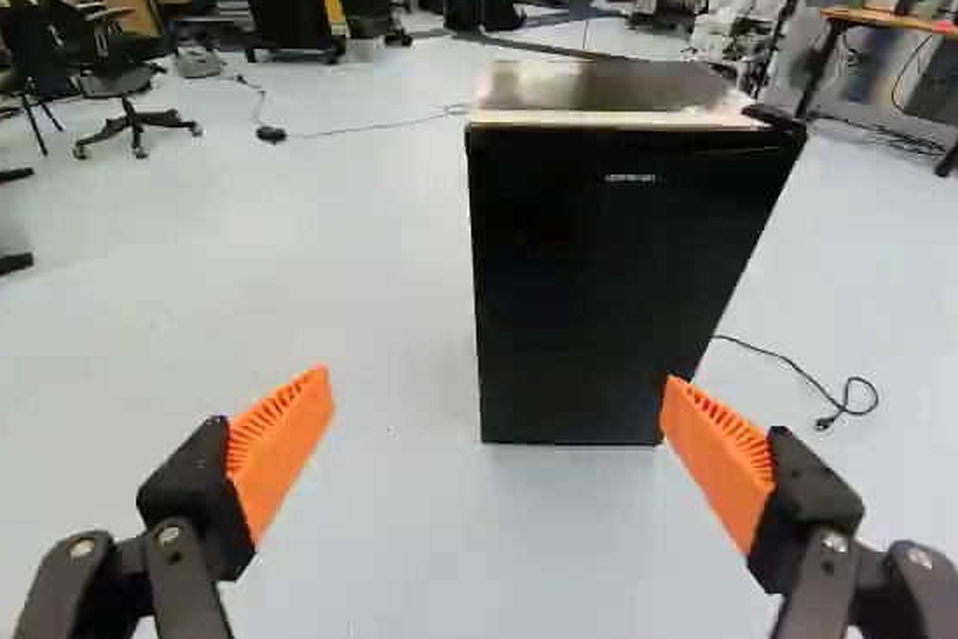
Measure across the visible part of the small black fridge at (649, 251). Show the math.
Physical span ≈ 44.1 cm
Edges: (473, 251), (751, 251)
Span in the image = 751 - 473 = 278 px
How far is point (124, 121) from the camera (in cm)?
256.8
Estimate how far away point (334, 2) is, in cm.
432.1
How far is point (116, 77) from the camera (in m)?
2.03
